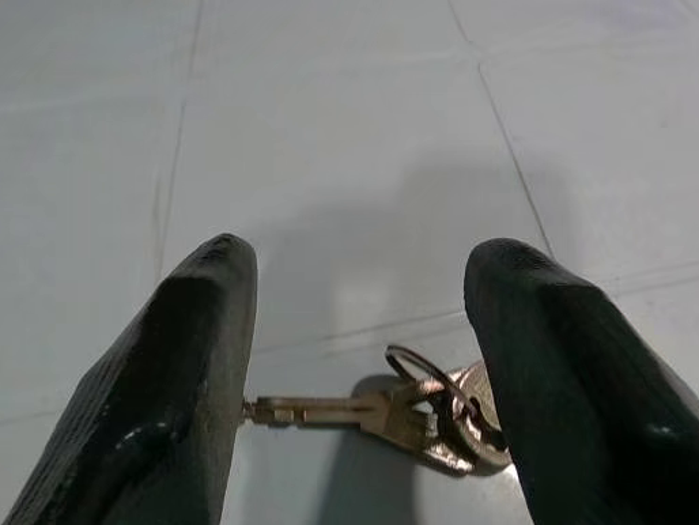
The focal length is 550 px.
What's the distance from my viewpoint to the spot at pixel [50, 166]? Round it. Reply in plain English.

The spot at pixel [50, 166] is at a depth of 16 centimetres.

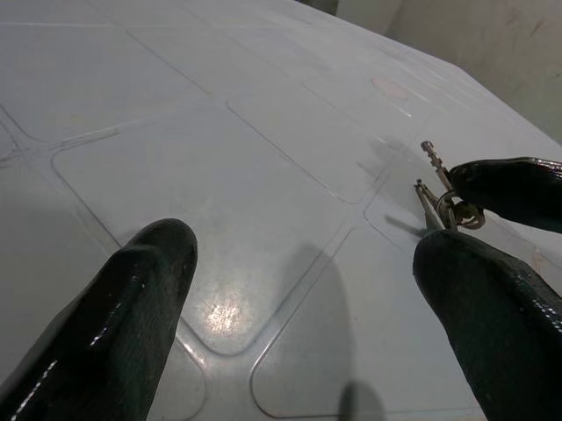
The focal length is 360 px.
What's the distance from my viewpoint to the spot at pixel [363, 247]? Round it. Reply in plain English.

The spot at pixel [363, 247] is at a depth of 17 centimetres.

